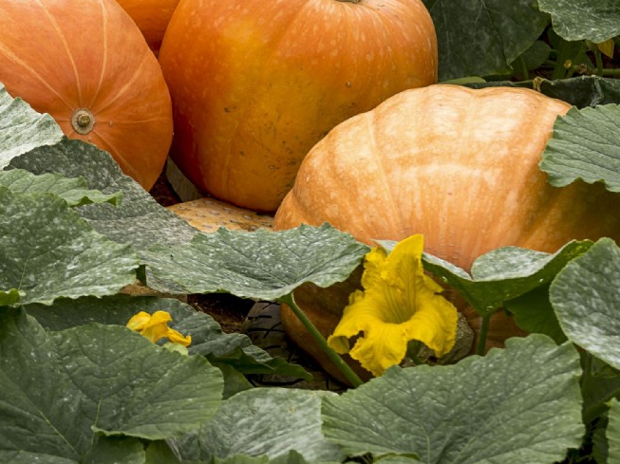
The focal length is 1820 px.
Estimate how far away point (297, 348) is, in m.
2.23
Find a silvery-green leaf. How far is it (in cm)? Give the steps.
Position in the image: (466, 412)
Endpoints: (324, 431), (580, 397)
Size in pixels = √((580 − 324)² + (431 − 397)²) = 258 px
Actual size ≈ 22.6 cm
Distance = focal length × actual size / size in pixels = 1820 × 22.6 / 258 = 159.4 cm
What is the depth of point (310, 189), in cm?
222.0
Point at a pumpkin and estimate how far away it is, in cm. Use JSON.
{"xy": [286, 60], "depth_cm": 241.2}
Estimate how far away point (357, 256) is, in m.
1.84
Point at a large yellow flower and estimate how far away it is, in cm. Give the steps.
Position in the image: (394, 309)
Endpoints: (364, 366), (422, 237)
Size in pixels = √((422 − 364)² + (366 − 237)²) = 141 px
Actual size ≈ 14.1 cm
Distance = focal length × actual size / size in pixels = 1820 × 14.1 / 141 = 182.0 cm
